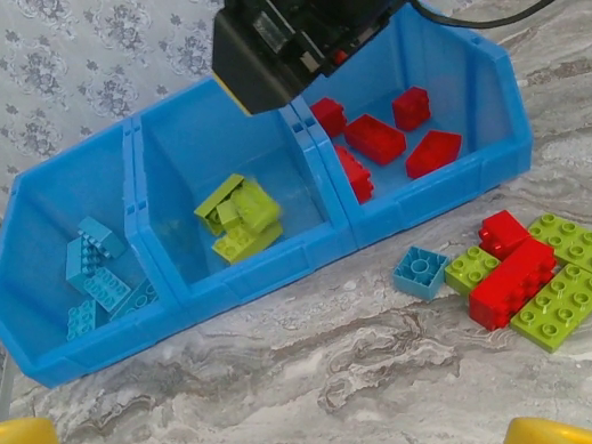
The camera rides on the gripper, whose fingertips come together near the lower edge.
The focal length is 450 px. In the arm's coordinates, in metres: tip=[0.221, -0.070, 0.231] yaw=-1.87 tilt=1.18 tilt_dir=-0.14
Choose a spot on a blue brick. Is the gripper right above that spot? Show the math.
Blue brick: pixel (420, 271)
Going straight down, the gripper lands: below the image
Gap right in the image ≈ 0.044 m
Gap up in the image ≈ 0.200 m
Image right, in the arm's axes = (cos(yaw), sin(yaw)) = (cos(-1.87), sin(-1.87)) = (-0.295, -0.956)
Image up, in the arm's axes = (-sin(yaw), cos(yaw)) = (0.956, -0.295)
Move = gap right × image right + gap up × image up = 0.044 × (-0.295, -0.956) + 0.200 × (0.956, -0.295) = (0.178, -0.101) m
New position = tip + move = (0.221, -0.070) + (0.178, -0.101) = (0.399, -0.171) m
Length of the move = √(0.178² + (-0.101)²) = 0.205 m
Lined up (within 0.02 m)? 0.205 ≥ 0.02, so no
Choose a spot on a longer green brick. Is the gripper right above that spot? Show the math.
Longer green brick: pixel (476, 263)
Going straight down, the gripper lands: below the image
Gap right in the image ≈ 0.083 m
Gap up in the image ≈ 0.191 m
Image right, in the arm's axes = (cos(yaw), sin(yaw)) = (cos(-1.87), sin(-1.87)) = (-0.295, -0.956)
Image up, in the arm's axes = (-sin(yaw), cos(yaw)) = (0.956, -0.295)
Move = gap right × image right + gap up × image up = 0.083 × (-0.295, -0.956) + 0.191 × (0.956, -0.295) = (0.158, -0.136) m
New position = tip + move = (0.221, -0.070) + (0.158, -0.136) = (0.379, -0.206) m
Length of the move = √(0.158² + (-0.136)²) = 0.208 m
Lined up (within 0.02 m)? 0.208 ≥ 0.02, so no
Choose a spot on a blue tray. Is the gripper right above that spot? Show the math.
Blue tray: pixel (465, 71)
Going straight down, the gripper lands: below the image
Gap right in the image ≈ 0.118 m
Gap up in the image ≈ 0.335 m
Image right, in the arm's axes = (cos(yaw), sin(yaw)) = (cos(-1.87), sin(-1.87)) = (-0.295, -0.956)
Image up, in the arm's axes = (-sin(yaw), cos(yaw)) = (0.956, -0.295)
Move = gap right × image right + gap up × image up = 0.118 × (-0.295, -0.956) + 0.335 × (0.956, -0.295) = (0.285, -0.212) m
New position = tip + move = (0.221, -0.070) + (0.285, -0.212) = (0.506, -0.282) m
Length of the move = √(0.285² + (-0.212)²) = 0.355 m
Lined up (within 0.02 m)? 0.355 ≥ 0.02, so no
